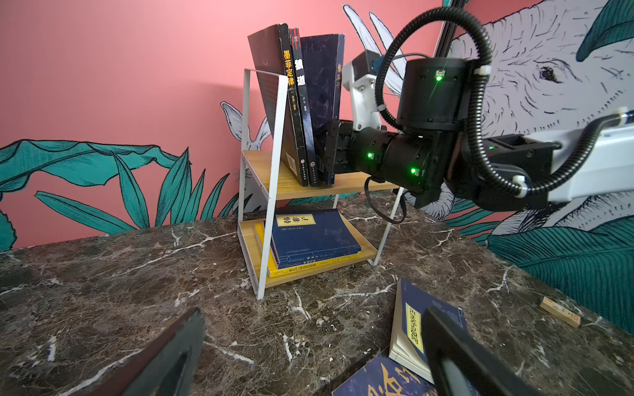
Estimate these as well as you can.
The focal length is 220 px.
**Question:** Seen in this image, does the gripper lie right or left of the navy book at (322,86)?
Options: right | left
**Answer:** left

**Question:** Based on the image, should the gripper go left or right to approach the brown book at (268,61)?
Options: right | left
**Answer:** left

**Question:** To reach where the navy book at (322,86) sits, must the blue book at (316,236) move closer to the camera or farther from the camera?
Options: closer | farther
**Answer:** closer

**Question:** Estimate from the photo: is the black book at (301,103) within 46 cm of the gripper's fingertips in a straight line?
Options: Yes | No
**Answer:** Yes

